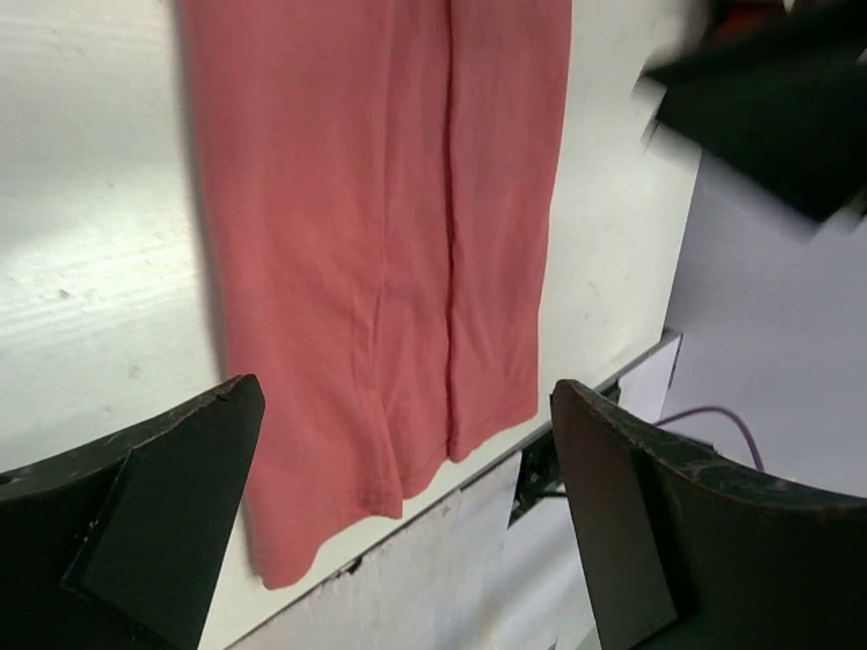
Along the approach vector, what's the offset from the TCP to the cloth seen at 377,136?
17.3 centimeters
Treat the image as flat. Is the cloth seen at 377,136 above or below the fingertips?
Above
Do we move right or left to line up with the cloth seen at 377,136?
Left
